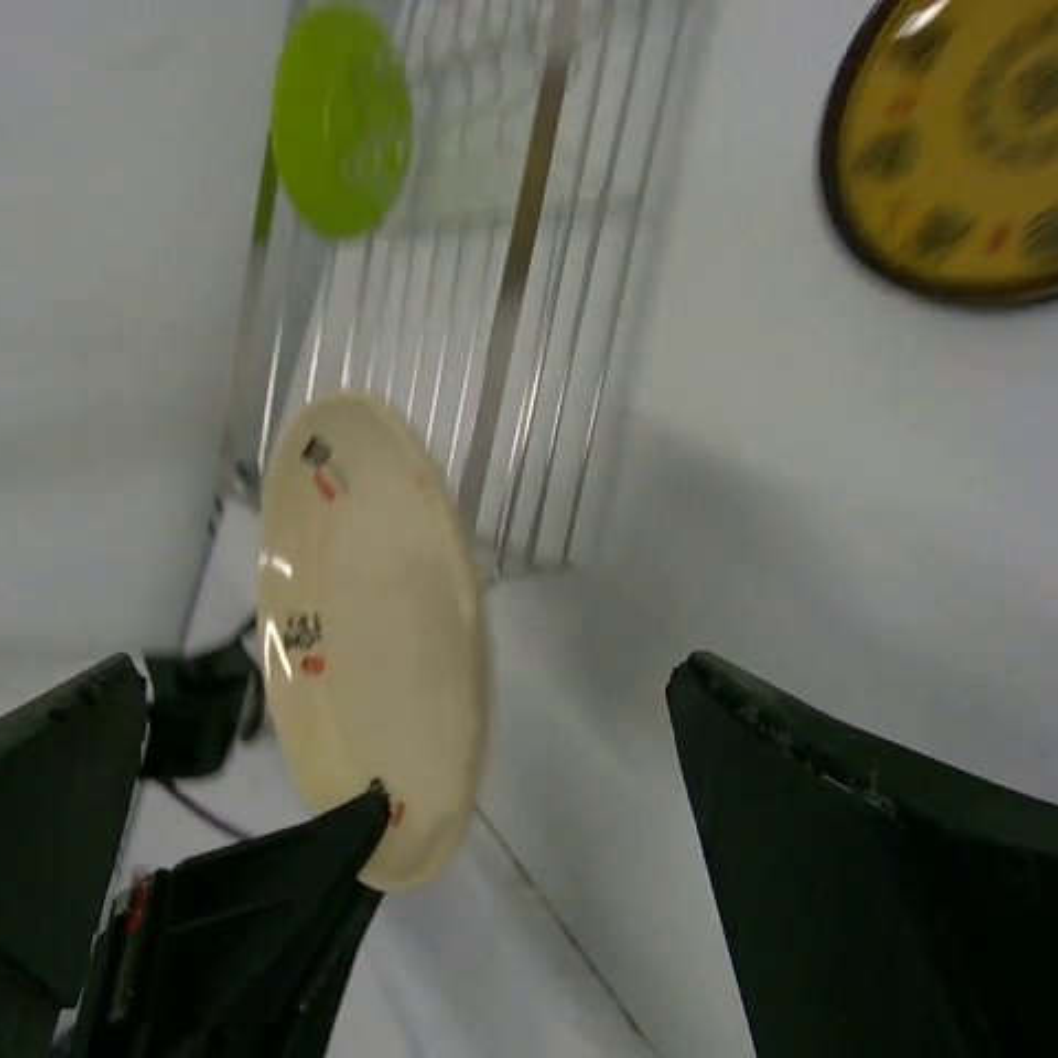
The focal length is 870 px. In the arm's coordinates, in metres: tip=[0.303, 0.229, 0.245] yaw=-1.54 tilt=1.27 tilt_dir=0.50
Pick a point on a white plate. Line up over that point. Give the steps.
White plate: pixel (373, 640)
Where the gripper would land: (1023, 684)
Error right in the image ≈ -0.106 m
Error up in the image ≈ 0.016 m
Image right, in the arm's axes = (cos(yaw), sin(yaw)) = (cos(-1.54), sin(-1.54)) = (0.031, -1.000)
Image up, in the arm's axes = (-sin(yaw), cos(yaw)) = (1.000, 0.031)
Move = error right · image right + error up · image up = -0.106 · (0.031, -1.000) + 0.016 · (1.000, 0.031) = (0.013, 0.106) m
Target = tip + move = (0.303, 0.229) + (0.013, 0.106) = (0.316, 0.335) m
Length of the move = √(0.013² + 0.106²) = 0.107 m
Lined up before the move (within 0.02 m)? 0.107 ≥ 0.02, so no
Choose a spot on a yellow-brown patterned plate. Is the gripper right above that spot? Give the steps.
Yellow-brown patterned plate: pixel (966, 131)
Where the gripper would land: (1023, 684)
Error right in the image ≈ 0.015 m, after correcting for the viewing angle (in raw pixels, the point is left of the landing spot)
Error up in the image ≈ 0.195 m
Image right, in the arm's axes = (cos(yaw), sin(yaw)) = (cos(-1.54), sin(-1.54)) = (0.031, -1.000)
Image up, in the arm's axes = (-sin(yaw), cos(yaw)) = (1.000, 0.031)
Move = error right · image right + error up · image up = 0.015 · (0.031, -1.000) + 0.195 · (1.000, 0.031) = (0.195, -0.009) m
Target = tip + move = (0.303, 0.229) + (0.195, -0.009) = (0.498, 0.220) m
Length of the move = √(0.195² + (-0.009)²) = 0.195 m
Lined up (within 0.02 m)? 0.195 ≥ 0.02, so no
